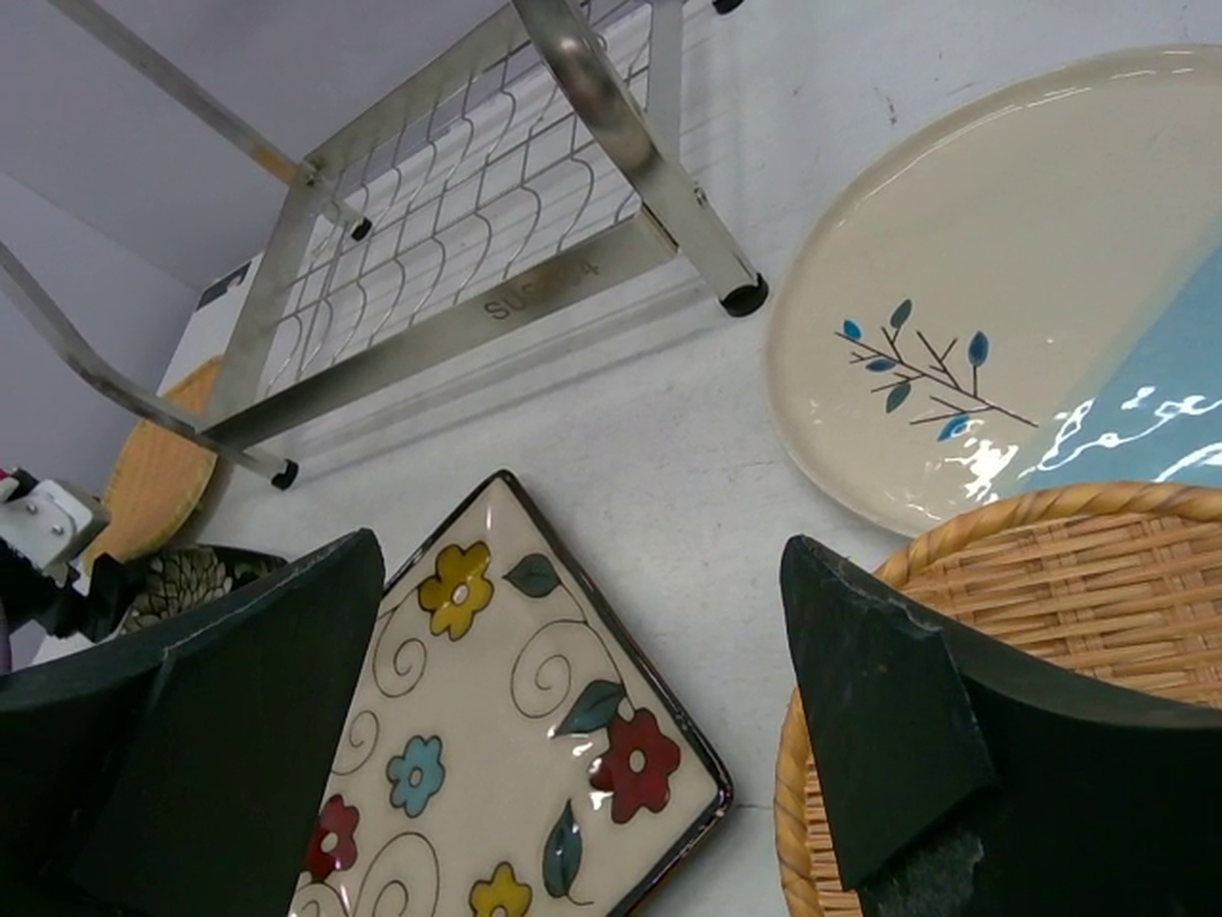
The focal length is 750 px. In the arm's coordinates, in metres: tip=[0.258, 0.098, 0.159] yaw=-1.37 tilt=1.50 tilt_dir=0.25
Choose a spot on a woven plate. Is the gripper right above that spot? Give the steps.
Woven plate: pixel (1096, 577)
Where the gripper would land: (838, 714)
Gap right in the image ≈ 0.083 m
Gap up in the image ≈ 0.021 m
Image right, in the arm's axes = (cos(yaw), sin(yaw)) = (cos(-1.37), sin(-1.37)) = (0.199, -0.980)
Image up, in the arm's axes = (-sin(yaw), cos(yaw)) = (0.980, 0.199)
Move = gap right × image right + gap up × image up = 0.083 × (0.199, -0.980) + 0.021 × (0.980, 0.199) = (0.037, -0.077) m
New position = tip + move = (0.258, 0.098) + (0.037, -0.077) = (0.295, 0.021) m
Length of the move = √(0.037² + (-0.077)²) = 0.085 m
Lined up (within 0.02 m)? 0.085 ≥ 0.02, so no
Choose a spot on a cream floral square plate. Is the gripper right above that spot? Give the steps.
Cream floral square plate: pixel (524, 772)
Where the gripper would land: (838, 714)
Gap right in the image ≈ -0.134 m
Gap up in the image ≈ -0.002 m
Image right, in the arm's axes = (cos(yaw), sin(yaw)) = (cos(-1.37), sin(-1.37)) = (0.199, -0.980)
Image up, in the arm's axes = (-sin(yaw), cos(yaw)) = (0.980, 0.199)
Move = gap right × image right + gap up × image up = -0.134 × (0.199, -0.980) + (-0.002) × (0.980, 0.199) = (-0.029, 0.131) m
New position = tip + move = (0.258, 0.098) + (-0.029, 0.131) = (0.229, 0.229) m
Length of the move = √((-0.029)² + 0.131²) = 0.134 m
Lined up (within 0.02 m)? 0.134 ≥ 0.02, so no
